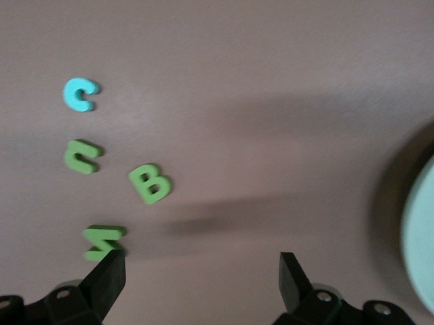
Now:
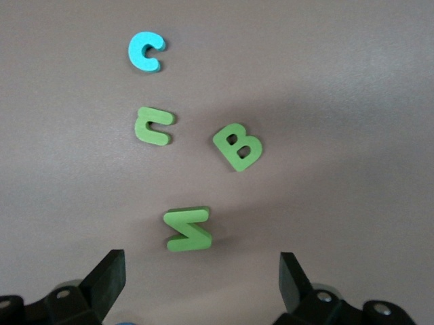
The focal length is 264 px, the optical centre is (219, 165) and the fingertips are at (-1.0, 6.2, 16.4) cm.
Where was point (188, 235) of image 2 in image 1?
[103, 249]
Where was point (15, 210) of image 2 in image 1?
out of view
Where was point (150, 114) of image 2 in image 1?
[79, 147]
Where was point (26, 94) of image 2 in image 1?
out of view
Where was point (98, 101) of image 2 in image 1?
[36, 130]
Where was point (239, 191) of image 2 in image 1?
[148, 219]
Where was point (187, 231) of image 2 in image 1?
[102, 246]
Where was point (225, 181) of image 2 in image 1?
[137, 209]
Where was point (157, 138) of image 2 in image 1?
[83, 167]
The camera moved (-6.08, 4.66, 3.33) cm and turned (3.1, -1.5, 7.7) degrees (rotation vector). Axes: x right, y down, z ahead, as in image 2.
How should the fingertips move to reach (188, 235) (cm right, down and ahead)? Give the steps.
Same point in image 1: (103, 249)
Lens distortion: small
With the camera's turn undone = (103, 249) rotated by (-3.1, 1.5, -7.7) degrees = (122, 279)
Parallax in x = 122 - 188 = -66 px
Pixels from centre = 122 - 219 = -97 px
Depth = (focal length · move right - pixels from centre · move ahead) / parallax = (264 · (-6.08) - (-97) · 3.33) / (-66) = (-1605.12 - (-323.01)) / (-66) = -1282.11 / (-66) = 19.4 cm
Right of the camera = (x - centre x) · depth / focal length = (188 - 219) · 19.4 / 264 = -2.3 cm
Down from the camera = (y - centre y) · depth / focal length = (235 - 165) · 19.4 / 264 = 5.1 cm
From the fingertips = (right, down, depth) - fingertips = (-2.3, 5.1, 19.4) - (-1.0, 6.2, 16.4) = (-1.3, -1.1, 3.0) cm
Between the fingers? no
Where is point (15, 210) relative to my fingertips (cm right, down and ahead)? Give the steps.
Same point in image 1: out of view, so can't triangulate
Depth by eye ≈ 19.2 cm
Right of the camera ≈ -15.0 cm
Down from the camera ≈ 3.4 cm
From the fingertips = (right, down, depth) - fingertips = (-15.0, 3.4, 19.2) - (-1.0, 6.2, 16.4) = (-14.0, -2.8, 2.8) cm
Between the fingers? no
